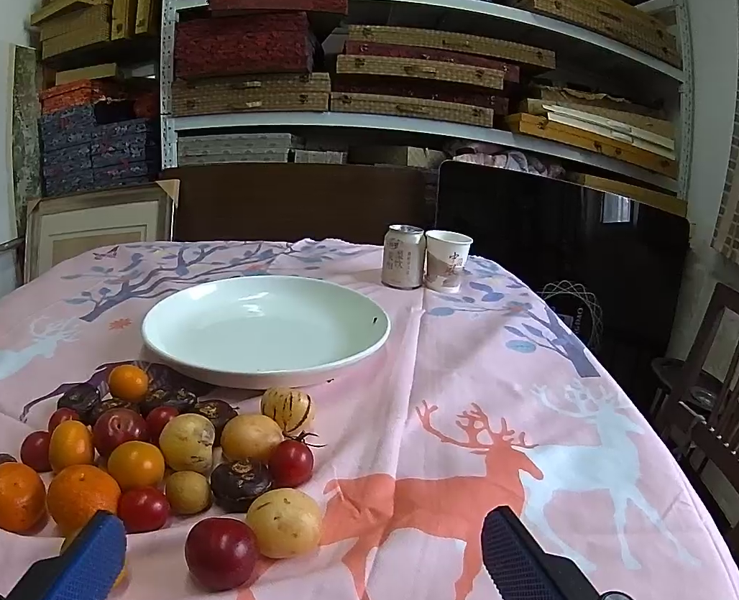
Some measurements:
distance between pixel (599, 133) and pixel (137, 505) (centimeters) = 162
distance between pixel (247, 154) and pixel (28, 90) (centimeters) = 100
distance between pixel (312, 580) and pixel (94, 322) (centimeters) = 45
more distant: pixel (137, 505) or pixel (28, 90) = pixel (28, 90)
